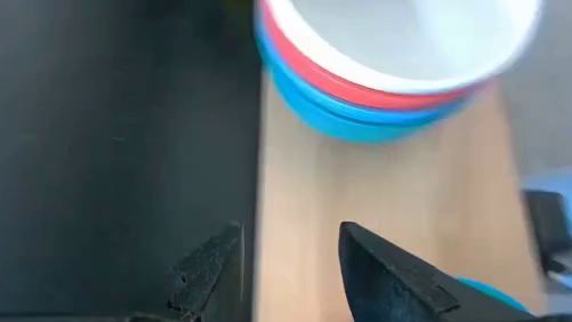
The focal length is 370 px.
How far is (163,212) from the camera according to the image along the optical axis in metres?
0.300

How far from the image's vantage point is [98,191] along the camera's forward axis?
0.989ft

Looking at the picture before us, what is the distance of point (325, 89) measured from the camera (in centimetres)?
18.9

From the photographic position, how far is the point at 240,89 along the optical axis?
0.349 m

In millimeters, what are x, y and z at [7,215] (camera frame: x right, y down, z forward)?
(-232, 45, 287)

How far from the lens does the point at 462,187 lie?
282 mm

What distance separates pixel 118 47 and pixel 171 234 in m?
0.198

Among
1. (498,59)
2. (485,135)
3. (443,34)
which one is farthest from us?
(485,135)

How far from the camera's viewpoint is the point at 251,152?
0.326m

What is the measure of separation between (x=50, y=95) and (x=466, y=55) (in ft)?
1.120

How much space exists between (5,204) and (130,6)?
228 millimetres

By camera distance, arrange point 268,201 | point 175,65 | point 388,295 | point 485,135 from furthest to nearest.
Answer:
point 175,65
point 485,135
point 268,201
point 388,295

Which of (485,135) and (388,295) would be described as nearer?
(388,295)

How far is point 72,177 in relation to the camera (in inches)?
11.95

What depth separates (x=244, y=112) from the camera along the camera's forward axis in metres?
0.341

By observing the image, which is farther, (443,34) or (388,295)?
(443,34)

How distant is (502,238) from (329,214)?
12.3 cm

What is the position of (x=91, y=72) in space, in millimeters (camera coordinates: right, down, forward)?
(-187, -85, 344)

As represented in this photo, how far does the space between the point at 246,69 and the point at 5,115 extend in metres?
0.227

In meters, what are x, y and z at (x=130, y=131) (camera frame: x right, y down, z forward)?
(-0.140, -0.026, 0.324)

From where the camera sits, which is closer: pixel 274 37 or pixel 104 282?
pixel 274 37

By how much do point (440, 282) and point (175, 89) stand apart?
318 mm

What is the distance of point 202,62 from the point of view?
358 mm
